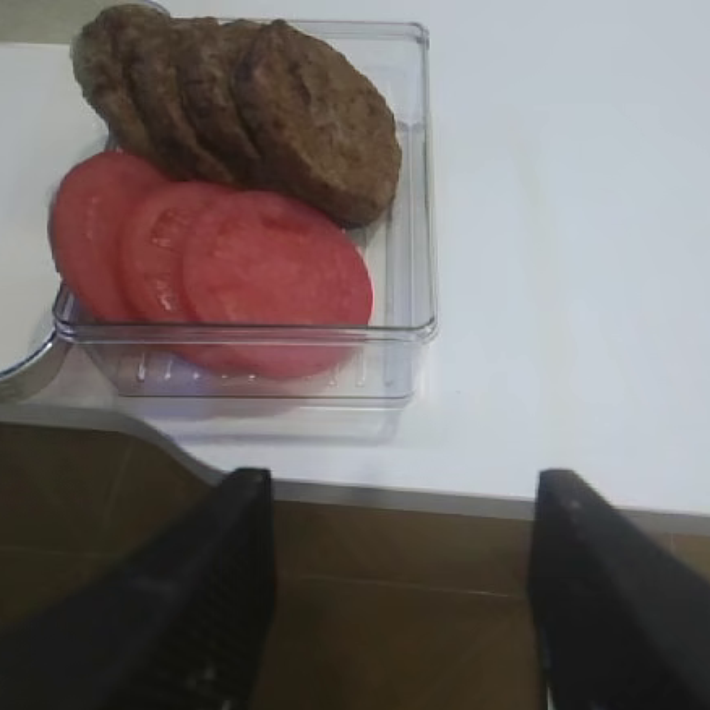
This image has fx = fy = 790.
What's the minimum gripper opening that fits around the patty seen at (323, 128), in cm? Approximately 8.2 cm.
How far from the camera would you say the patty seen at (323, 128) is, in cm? 34.6 cm, roughly.
